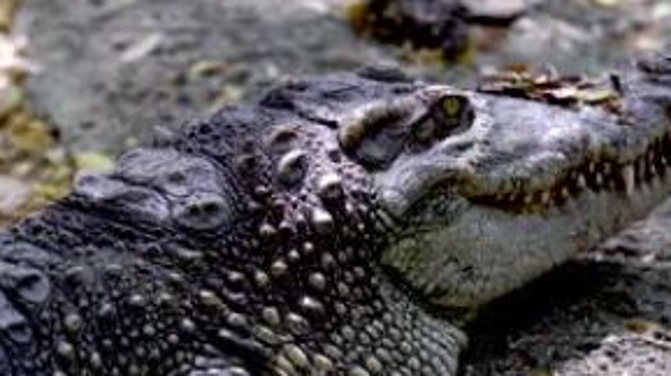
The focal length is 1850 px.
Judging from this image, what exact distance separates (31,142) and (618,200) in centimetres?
211

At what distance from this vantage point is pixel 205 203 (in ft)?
14.0

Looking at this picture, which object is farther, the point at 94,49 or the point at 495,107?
the point at 94,49

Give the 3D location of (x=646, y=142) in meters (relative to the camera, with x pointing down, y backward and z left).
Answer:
(-0.12, -4.87, -0.80)

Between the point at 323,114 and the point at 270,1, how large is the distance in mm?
2136

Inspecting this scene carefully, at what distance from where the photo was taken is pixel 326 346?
14.1ft

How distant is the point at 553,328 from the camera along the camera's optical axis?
15.8 feet

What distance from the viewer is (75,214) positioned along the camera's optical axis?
428 cm

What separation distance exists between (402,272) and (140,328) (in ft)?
2.47

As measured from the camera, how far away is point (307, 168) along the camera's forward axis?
4419 mm

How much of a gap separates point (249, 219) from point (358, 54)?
82.1 inches

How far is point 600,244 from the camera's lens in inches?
198

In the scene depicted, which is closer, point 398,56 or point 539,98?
point 539,98

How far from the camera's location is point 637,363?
4.65 meters

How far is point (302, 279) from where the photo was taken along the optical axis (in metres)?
4.31

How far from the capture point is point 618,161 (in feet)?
15.8

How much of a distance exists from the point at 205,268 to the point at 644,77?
4.85 ft

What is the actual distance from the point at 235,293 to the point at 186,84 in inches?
79.4

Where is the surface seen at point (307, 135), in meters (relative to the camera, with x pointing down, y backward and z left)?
(-0.13, -4.48, 0.07)

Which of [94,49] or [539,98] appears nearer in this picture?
[539,98]

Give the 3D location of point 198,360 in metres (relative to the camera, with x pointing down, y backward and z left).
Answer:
(0.38, -4.09, 0.30)
